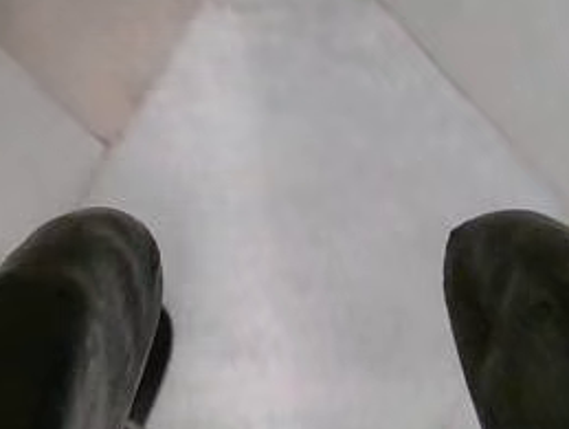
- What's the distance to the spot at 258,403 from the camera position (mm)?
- ~651 mm
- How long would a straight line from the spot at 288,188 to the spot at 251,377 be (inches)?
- ~5.5 in
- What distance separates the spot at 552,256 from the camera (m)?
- ~0.084 m
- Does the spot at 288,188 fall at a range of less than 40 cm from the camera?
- no
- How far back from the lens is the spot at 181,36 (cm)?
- ~63.5 cm
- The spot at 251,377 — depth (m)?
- ~0.649 m
